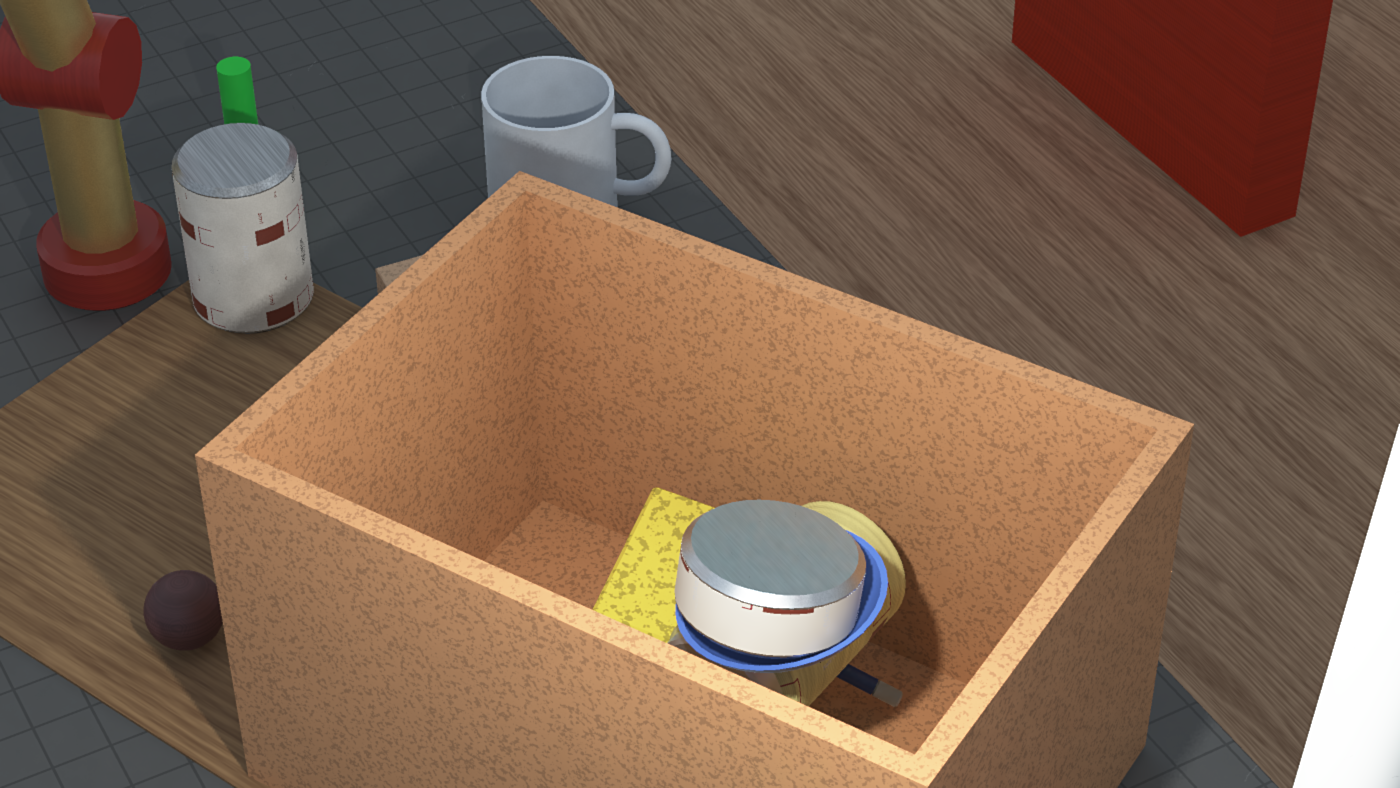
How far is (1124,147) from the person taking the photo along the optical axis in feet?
9.781

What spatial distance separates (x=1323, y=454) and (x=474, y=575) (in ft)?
5.163

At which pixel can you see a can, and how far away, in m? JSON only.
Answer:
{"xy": [243, 227], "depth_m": 1.602}

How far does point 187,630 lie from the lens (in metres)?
1.430

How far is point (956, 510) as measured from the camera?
1.360 metres

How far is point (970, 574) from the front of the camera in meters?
1.382

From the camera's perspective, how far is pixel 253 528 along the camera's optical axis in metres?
1.254

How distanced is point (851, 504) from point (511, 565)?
211mm

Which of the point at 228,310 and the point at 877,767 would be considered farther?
the point at 228,310

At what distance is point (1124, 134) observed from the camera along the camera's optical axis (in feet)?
9.794

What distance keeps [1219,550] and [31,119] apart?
3.891 feet

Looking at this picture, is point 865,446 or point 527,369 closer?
point 865,446

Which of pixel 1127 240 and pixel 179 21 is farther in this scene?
pixel 1127 240

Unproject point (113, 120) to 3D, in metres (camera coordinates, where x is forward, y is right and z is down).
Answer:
(1.622, -0.350, -0.163)

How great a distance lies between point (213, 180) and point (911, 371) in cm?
48.7

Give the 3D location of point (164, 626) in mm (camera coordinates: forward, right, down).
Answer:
(1430, -281, 122)

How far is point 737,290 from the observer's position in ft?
4.449

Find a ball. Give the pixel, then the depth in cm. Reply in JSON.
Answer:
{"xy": [183, 610], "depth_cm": 142.8}

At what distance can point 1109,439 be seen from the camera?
1.276 meters
